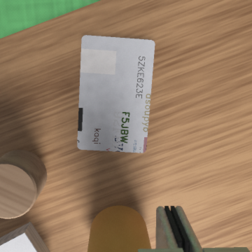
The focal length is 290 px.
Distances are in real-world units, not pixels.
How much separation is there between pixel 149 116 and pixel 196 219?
3.76 inches

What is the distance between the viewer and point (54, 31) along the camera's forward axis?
0.699ft

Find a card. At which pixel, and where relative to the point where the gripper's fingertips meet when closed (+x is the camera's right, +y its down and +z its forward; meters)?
(115, 94), offset (-0.027, -0.070, 0.090)

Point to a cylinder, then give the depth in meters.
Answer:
(11, 184), 0.196 meters

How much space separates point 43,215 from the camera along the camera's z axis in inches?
9.33

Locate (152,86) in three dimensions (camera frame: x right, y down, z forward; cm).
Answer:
(2.0, -3.0, 22.3)

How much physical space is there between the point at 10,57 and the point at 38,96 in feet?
0.114

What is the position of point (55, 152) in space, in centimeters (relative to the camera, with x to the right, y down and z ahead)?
(-5.5, 2.1, 22.8)

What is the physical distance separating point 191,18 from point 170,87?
52mm

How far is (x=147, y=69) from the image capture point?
0.722ft

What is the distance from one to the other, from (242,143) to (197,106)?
4.7cm

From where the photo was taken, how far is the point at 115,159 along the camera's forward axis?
0.760 ft

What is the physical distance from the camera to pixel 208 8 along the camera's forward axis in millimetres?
215

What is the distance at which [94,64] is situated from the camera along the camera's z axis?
0.714 ft

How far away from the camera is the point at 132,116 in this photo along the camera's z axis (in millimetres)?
226

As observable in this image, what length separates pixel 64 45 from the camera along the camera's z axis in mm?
215
